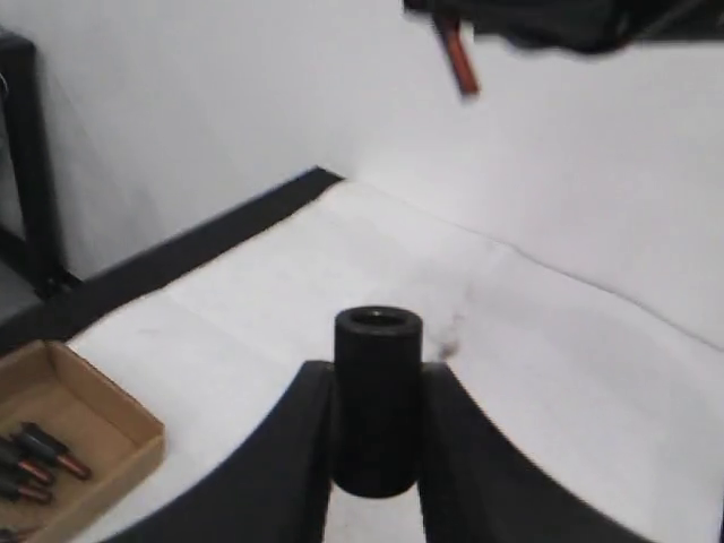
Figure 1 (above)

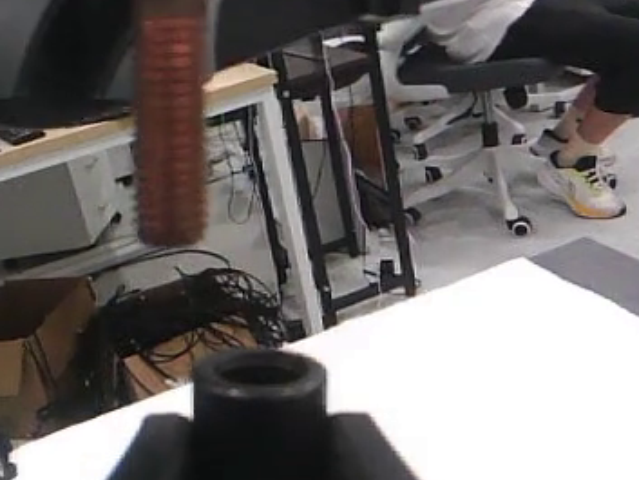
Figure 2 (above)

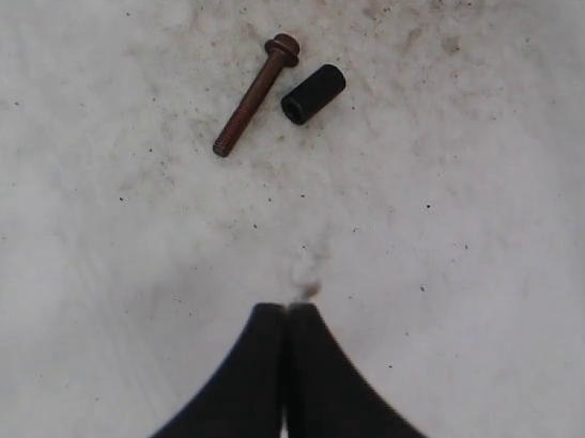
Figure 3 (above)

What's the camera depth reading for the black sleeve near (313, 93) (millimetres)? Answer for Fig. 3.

275 millimeters

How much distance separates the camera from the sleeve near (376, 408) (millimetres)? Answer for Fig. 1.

103 millimeters

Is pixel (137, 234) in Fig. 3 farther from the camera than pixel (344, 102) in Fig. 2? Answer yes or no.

no

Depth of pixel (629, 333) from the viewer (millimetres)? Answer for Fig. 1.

656 millimeters

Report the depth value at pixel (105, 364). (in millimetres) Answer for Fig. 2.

2165 millimeters

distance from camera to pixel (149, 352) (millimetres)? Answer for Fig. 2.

2141 millimeters

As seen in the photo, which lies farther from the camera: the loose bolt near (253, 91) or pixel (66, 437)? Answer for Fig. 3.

the loose bolt near (253, 91)

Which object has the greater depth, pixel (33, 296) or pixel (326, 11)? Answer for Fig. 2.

pixel (33, 296)

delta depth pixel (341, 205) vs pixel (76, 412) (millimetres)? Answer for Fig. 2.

568 millimeters

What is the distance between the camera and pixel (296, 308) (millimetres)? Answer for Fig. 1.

623 millimeters

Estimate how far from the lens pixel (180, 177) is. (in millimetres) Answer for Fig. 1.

1049 millimeters

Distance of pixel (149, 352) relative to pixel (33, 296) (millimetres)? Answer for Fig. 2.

513 millimeters

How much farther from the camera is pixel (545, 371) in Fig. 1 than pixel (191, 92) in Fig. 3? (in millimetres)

329 millimeters

